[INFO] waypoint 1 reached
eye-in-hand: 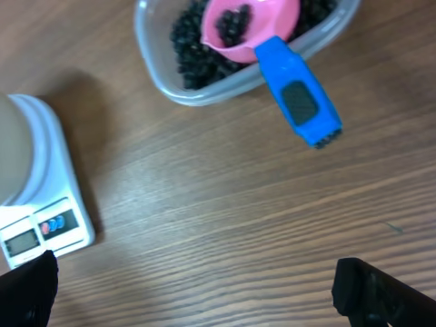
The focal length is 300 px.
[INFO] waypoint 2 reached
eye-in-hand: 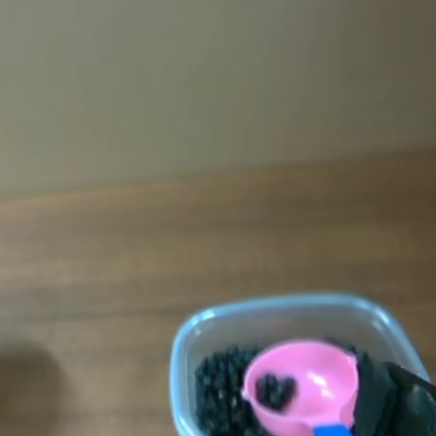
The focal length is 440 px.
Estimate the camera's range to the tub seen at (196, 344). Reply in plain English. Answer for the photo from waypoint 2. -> From the look of it, the tub seen at (196, 344) is 328 millimeters from the camera.
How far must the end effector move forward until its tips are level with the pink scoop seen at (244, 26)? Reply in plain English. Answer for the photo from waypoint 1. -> Along the gripper's pointing direction, the pink scoop seen at (244, 26) lies ahead of the fingertips by 203 millimeters.
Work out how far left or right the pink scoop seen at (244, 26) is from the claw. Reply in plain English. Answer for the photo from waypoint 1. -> The lateral move that lines the hand up with the pink scoop seen at (244, 26) is 36 millimeters to the right.
